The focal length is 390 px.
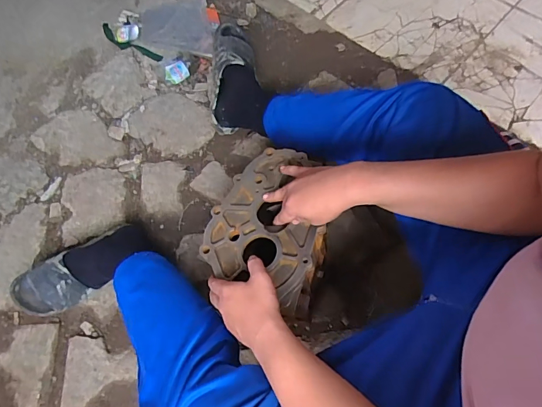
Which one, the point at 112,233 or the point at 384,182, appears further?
the point at 112,233

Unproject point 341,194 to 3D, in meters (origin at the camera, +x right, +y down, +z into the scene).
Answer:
(0.095, -0.012, 0.524)

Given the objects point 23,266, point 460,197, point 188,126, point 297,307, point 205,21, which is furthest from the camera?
point 205,21

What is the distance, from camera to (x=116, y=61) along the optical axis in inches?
43.09

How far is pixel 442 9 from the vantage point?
45.24 inches

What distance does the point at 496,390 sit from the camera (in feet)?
1.057

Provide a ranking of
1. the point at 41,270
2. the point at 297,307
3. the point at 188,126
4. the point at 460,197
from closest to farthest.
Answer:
the point at 460,197, the point at 297,307, the point at 41,270, the point at 188,126

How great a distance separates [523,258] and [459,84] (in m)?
0.791

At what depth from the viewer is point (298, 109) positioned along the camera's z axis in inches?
32.16

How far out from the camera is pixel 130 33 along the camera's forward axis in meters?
1.107

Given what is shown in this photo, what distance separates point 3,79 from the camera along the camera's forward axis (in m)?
1.102

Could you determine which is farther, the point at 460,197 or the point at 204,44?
the point at 204,44

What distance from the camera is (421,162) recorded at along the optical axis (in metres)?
0.514

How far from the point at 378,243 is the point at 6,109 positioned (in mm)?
1055

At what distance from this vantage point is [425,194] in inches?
19.53

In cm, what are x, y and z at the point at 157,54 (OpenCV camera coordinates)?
(-32.8, -42.8, 110.6)

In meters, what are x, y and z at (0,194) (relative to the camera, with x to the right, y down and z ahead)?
(-0.679, -0.021, 0.964)

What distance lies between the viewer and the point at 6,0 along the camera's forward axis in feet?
3.705

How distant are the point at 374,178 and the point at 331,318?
16.51 inches

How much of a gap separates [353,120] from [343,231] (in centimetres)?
23.8

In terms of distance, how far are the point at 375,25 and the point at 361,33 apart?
4.8cm

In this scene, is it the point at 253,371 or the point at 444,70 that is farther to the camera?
the point at 444,70

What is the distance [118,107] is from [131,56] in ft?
0.540
